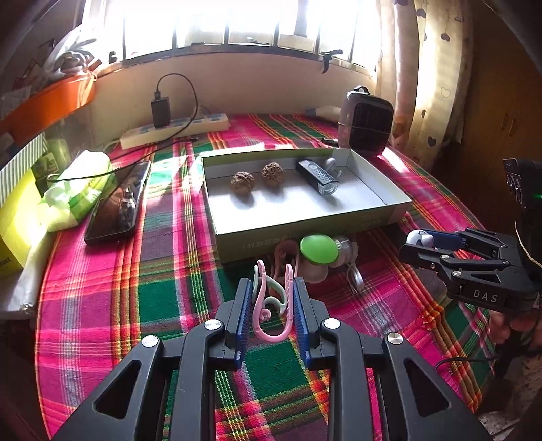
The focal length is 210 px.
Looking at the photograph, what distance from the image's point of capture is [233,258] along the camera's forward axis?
0.18 m

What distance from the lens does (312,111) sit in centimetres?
54.2

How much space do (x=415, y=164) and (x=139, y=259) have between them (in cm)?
60.2

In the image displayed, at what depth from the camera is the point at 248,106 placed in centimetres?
52.3

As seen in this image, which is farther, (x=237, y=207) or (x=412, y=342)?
(x=237, y=207)

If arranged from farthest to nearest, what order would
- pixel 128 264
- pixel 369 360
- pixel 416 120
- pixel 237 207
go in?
pixel 416 120
pixel 237 207
pixel 128 264
pixel 369 360

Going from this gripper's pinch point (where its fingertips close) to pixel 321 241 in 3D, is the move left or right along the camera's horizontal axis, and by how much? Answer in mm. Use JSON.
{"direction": "right", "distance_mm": 43}

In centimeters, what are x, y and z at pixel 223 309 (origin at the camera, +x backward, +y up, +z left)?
(-8.7, -3.5, 2.1)

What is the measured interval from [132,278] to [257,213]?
0.15m

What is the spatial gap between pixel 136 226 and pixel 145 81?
1.435 feet

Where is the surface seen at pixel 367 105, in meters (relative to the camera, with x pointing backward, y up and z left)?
(-0.312, 0.235, -0.181)

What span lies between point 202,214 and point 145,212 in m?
0.07

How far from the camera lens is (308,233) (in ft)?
0.62

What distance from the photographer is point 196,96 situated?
449 mm

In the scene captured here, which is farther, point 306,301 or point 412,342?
point 412,342

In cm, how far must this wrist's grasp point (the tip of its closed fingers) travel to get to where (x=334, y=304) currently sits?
6.8

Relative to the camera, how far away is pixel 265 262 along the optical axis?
0.19m

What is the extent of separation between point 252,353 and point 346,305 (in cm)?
8.6

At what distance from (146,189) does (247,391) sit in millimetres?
270

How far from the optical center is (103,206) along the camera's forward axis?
0.698 feet

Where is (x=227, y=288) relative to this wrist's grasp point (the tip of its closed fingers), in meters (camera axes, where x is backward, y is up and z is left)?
(-0.036, -0.013, 0.036)

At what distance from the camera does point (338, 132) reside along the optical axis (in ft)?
1.22

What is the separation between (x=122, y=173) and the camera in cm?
26.9

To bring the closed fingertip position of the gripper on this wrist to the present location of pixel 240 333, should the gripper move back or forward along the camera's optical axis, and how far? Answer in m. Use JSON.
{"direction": "back", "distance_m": 0.057}

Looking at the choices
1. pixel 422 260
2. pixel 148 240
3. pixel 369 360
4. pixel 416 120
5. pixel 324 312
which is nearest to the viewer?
pixel 369 360

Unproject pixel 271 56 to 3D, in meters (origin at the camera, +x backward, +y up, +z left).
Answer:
(-0.433, 0.482, -0.001)

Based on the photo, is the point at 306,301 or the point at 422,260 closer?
the point at 306,301
